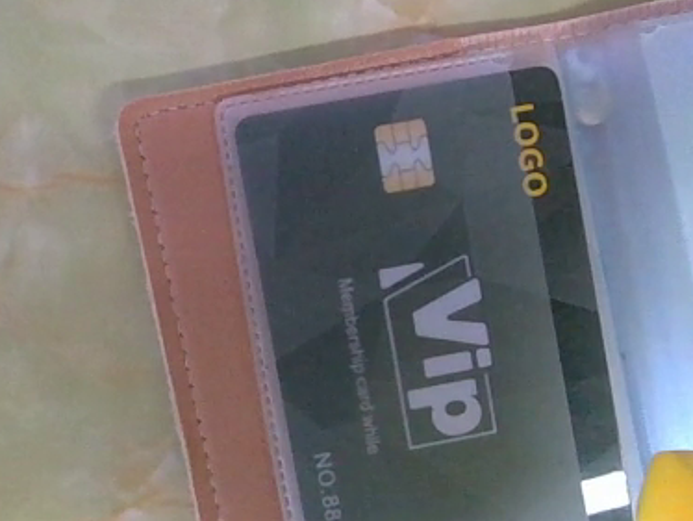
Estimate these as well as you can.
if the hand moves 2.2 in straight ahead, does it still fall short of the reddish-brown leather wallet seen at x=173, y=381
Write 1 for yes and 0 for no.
0
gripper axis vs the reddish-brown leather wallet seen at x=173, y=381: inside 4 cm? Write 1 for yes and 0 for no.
1
